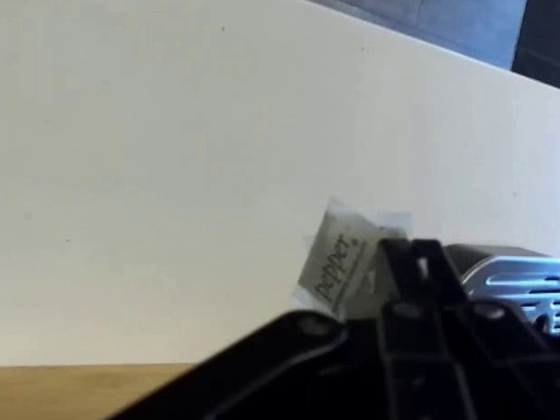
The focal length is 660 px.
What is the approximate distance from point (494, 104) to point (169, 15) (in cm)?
27.1

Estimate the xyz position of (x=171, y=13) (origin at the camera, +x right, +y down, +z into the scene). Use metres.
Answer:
(-0.051, -0.093, 0.314)

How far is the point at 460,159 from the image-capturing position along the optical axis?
1.557 feet

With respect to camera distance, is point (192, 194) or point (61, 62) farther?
point (192, 194)

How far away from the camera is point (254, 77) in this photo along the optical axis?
13.82 inches

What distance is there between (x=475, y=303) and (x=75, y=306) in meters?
0.234

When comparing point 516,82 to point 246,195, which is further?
point 516,82

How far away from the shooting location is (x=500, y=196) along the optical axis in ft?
1.706

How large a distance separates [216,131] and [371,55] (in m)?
0.115

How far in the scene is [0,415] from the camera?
0.846 ft

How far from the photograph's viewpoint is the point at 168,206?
1.105 feet

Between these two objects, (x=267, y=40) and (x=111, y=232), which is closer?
(x=111, y=232)

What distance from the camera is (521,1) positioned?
203.5 cm

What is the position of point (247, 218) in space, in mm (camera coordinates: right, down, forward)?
(-18, 5, 371)

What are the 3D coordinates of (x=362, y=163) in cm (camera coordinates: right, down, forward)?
(5.2, -2.9, 41.6)

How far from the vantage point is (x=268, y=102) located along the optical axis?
0.361 meters

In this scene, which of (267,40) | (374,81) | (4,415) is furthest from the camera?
(374,81)

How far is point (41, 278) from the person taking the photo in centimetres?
30.4

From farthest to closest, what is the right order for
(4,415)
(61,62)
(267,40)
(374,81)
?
(374,81), (267,40), (61,62), (4,415)

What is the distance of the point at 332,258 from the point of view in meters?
0.175

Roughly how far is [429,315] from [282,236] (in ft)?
0.871

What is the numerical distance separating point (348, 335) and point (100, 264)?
22.1 cm

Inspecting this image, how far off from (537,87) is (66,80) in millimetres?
368
